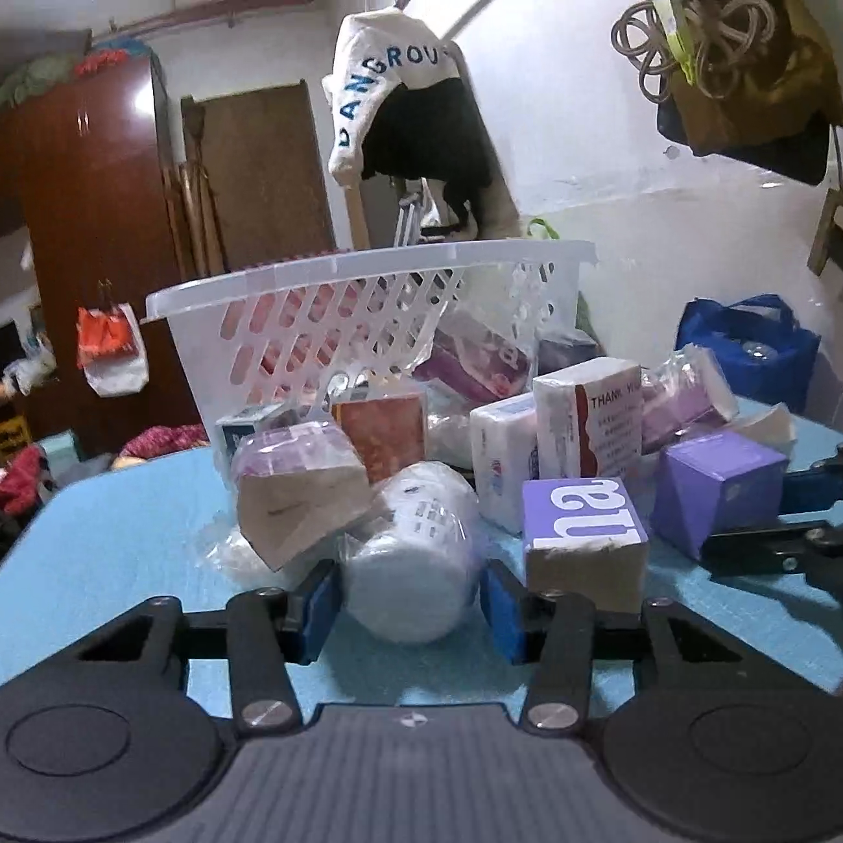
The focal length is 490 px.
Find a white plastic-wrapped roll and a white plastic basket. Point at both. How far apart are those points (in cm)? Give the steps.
White plastic-wrapped roll: at (414, 563), depth ≈ 13.8 cm
White plastic basket: at (277, 332), depth ≈ 25.3 cm
Offset across the image ≈ 12.5 cm
Depth offset = 25.3 - 13.8 = 11.5 cm
Distance = sqrt(offset across the image^2 + depth offset^2) = sqrt(12.5^2 + 11.5^2) = 17.0 cm
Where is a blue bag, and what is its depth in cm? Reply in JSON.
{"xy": [777, 379], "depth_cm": 52.5}
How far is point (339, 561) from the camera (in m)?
0.144
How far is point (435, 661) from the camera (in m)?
0.152
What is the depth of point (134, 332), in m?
2.026
